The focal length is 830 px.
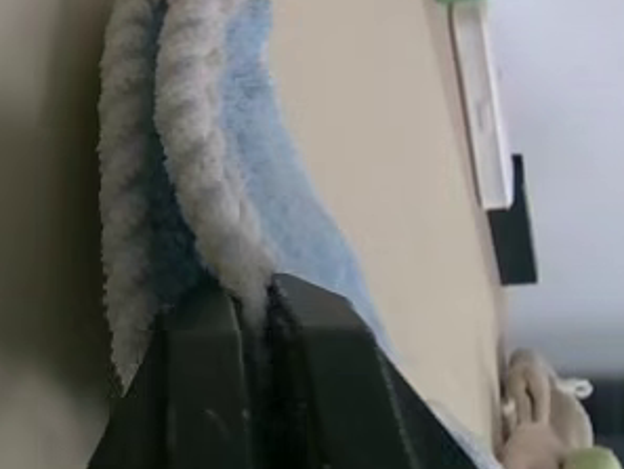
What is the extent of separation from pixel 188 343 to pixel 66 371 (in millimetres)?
34

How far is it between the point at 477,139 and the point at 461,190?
0.364 feet

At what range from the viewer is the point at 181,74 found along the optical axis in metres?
0.10

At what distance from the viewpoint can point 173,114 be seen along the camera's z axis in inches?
3.71

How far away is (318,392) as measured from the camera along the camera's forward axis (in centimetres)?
7.0

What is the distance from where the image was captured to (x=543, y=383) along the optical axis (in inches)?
32.34

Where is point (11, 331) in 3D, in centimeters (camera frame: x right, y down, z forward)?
(-3.4, 1.1, 9.1)

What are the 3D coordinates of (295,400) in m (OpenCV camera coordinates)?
(-0.002, 0.014, 0.072)

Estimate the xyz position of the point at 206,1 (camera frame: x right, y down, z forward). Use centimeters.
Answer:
(-1.4, -3.1, 10.7)

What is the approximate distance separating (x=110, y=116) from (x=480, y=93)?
0.65m

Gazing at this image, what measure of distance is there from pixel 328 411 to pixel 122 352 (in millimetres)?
36

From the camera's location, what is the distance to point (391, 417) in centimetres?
6.9

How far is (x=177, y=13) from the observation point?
4.11 inches

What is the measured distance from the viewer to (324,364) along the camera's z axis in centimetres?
7.3

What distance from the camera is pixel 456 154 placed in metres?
0.65

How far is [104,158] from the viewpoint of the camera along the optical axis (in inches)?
3.97
